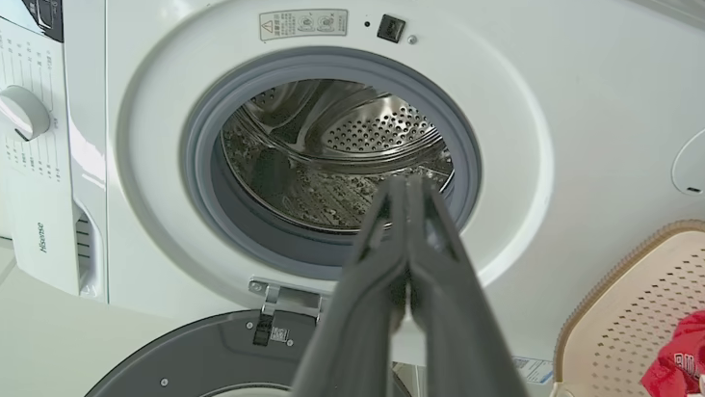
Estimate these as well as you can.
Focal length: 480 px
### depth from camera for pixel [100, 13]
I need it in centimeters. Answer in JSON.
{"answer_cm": 43.0}

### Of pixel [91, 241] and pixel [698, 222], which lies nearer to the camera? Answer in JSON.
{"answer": "pixel [698, 222]"}

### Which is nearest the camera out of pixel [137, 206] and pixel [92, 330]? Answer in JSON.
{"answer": "pixel [137, 206]"}

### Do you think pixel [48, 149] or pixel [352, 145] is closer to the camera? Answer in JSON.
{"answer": "pixel [48, 149]"}

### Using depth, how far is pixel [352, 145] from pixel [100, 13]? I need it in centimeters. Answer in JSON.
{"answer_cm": 59.4}

